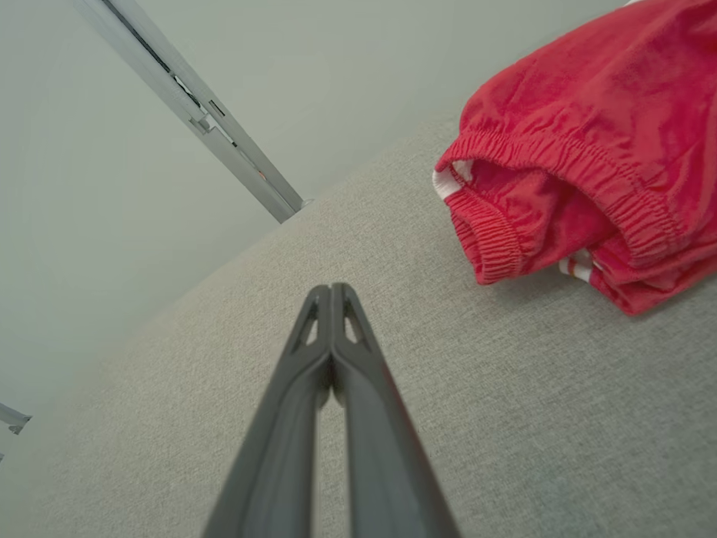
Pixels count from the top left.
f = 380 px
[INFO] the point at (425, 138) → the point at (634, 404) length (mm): 310
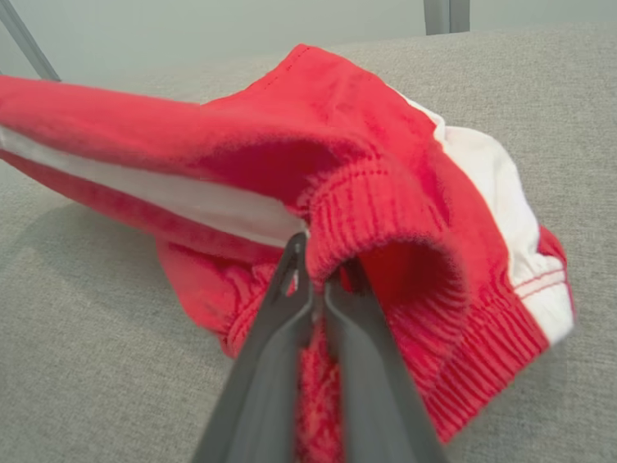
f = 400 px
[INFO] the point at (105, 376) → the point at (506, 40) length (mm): 376
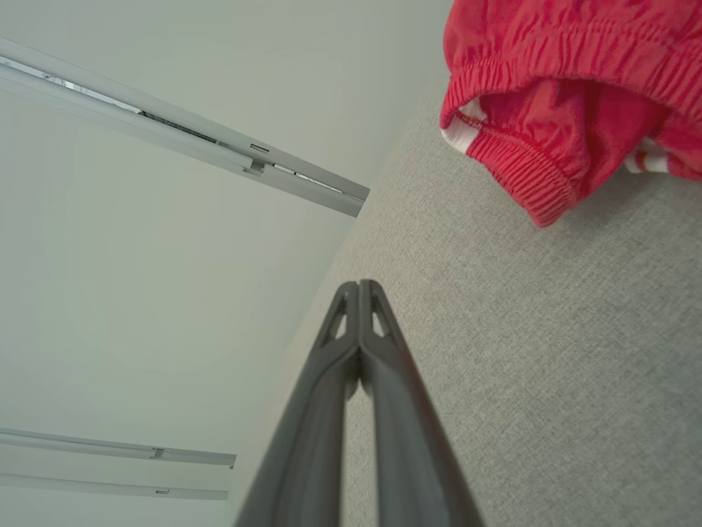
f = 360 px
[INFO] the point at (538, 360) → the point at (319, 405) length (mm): 143
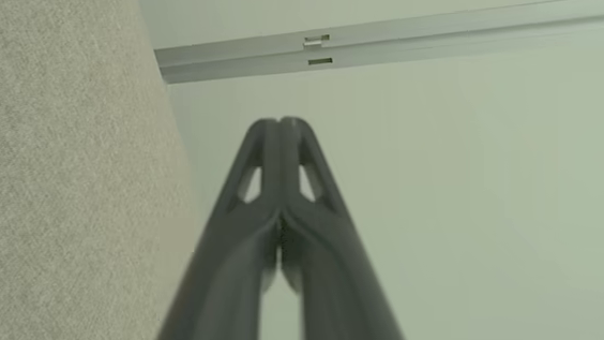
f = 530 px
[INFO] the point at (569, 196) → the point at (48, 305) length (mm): 849
